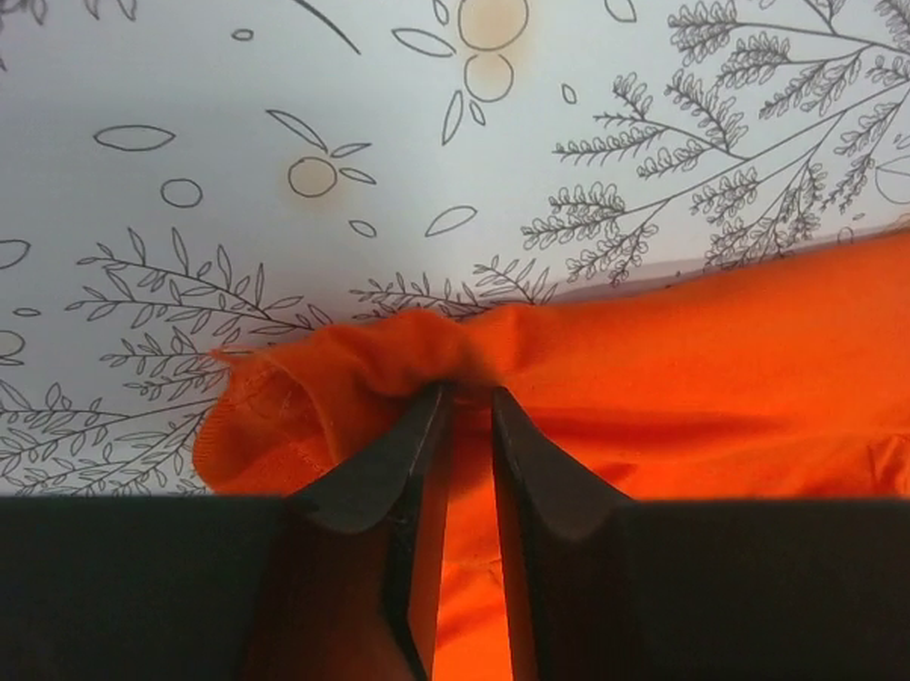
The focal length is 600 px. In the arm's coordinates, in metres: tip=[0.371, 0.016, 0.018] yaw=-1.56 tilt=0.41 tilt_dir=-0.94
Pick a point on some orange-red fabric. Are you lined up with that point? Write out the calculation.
Orange-red fabric: pixel (801, 375)
Spot straight below the gripper: (466, 395)
Gap right in the image ≈ 0.111 m
Gap up in the image ≈ -0.021 m (measured parallel to the ground, though from here the point appears above the landing spot)
Image right, in the arm's axes = (cos(yaw), sin(yaw)) = (cos(-1.56), sin(-1.56)) = (0.011, -1.000)
Image up, in the arm's axes = (-sin(yaw), cos(yaw)) = (1.000, 0.011)
Move = gap right × image right + gap up × image up = 0.111 × (0.011, -1.000) + (-0.021) × (1.000, 0.011) = (-0.020, -0.111) m
Target = tip + move = (0.371, 0.016) + (-0.020, -0.111) = (0.351, -0.095) m
Distance to move = √((-0.020)² + (-0.111)²) = 0.113 m
Lined up (within 0.02 m)? 0.113 ≥ 0.02, so no
